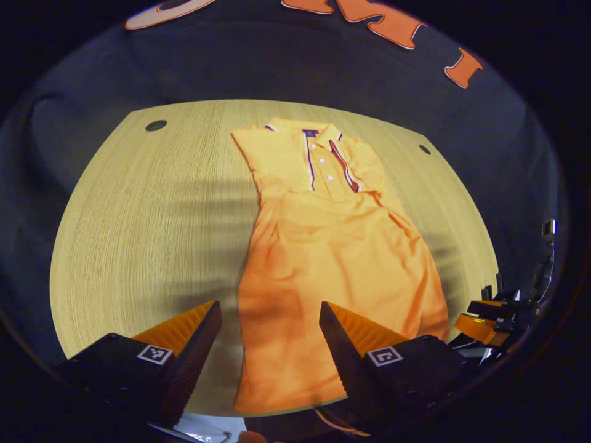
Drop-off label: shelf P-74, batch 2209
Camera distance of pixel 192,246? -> The camera is 9.0 inches from pixel 192,246.
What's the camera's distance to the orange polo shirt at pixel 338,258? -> Roughly 10.4 inches from the viewpoint.
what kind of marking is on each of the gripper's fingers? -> a square black-and-white marker code
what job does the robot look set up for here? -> handling clothing, probably folding it
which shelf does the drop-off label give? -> The label gives shelf P-74.
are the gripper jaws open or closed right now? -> open
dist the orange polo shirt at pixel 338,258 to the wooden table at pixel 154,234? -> It's about 10.3 inches.
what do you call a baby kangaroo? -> a joey
